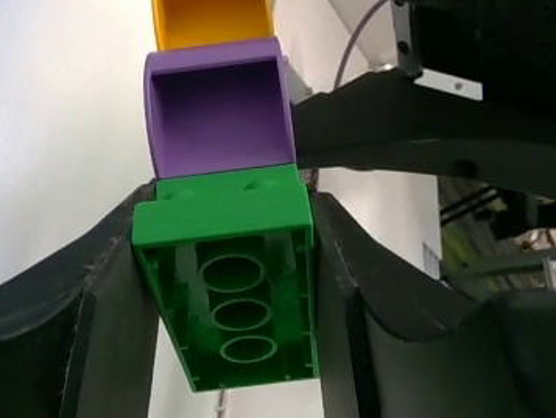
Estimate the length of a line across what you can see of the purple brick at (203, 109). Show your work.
Physical size ≈ 3.3 cm
Edges: (147, 117), (286, 99)
Apparent size = √((286 - 147)² + (117 - 99)²) = 140 px
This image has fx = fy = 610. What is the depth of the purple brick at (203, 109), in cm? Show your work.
Depth = focal length × physical size / apparent size = 610 × 3.3 / 140 = 14.4 cm
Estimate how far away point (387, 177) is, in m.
0.941
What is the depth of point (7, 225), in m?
0.344
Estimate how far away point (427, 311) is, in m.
0.074
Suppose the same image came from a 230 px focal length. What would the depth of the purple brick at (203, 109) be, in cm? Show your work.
Depth = focal length × physical size / apparent size = 230 × 3.3 / 140 = 5.4 cm
